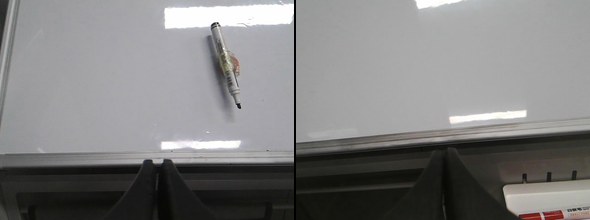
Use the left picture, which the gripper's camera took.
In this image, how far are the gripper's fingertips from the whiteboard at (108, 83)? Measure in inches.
About 10.5 inches.
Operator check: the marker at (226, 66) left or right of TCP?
Right.
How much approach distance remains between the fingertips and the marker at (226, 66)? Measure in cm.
About 25.0 centimeters.
